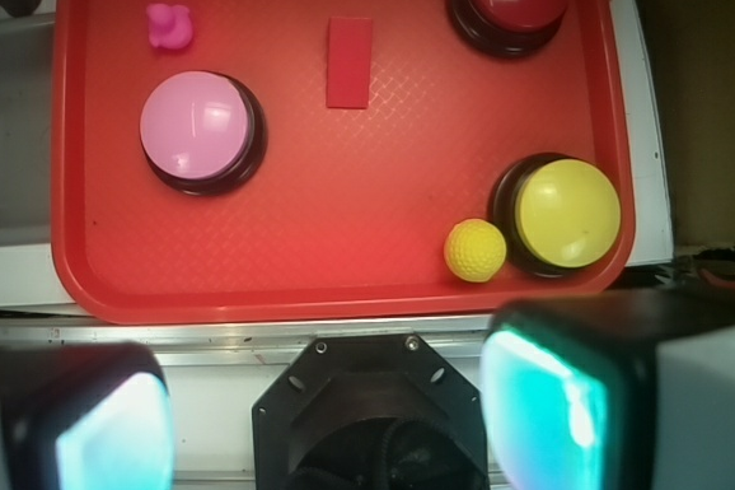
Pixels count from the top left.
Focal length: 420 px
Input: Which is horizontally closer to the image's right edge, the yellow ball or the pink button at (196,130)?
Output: The yellow ball
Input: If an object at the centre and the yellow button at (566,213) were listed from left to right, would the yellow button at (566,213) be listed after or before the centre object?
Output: After
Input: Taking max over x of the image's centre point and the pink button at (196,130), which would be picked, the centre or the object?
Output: The centre
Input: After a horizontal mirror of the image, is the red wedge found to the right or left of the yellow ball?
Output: Right
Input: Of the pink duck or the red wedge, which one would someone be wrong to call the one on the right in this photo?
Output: The pink duck
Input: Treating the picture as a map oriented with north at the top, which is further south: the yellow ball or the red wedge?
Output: The yellow ball
